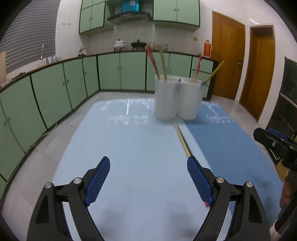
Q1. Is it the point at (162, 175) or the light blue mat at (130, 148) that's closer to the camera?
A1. The point at (162, 175)

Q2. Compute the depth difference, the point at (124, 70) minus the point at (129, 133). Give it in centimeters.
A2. Approximately 151.7 centimeters

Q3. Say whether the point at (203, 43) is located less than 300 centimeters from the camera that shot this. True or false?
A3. True

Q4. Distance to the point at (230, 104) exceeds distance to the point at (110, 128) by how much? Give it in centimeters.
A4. Approximately 163.2 centimeters

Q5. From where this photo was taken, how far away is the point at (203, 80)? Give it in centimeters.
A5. Approximately 167.4 centimeters

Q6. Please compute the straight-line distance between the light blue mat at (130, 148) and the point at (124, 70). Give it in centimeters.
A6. Approximately 190.9 centimeters

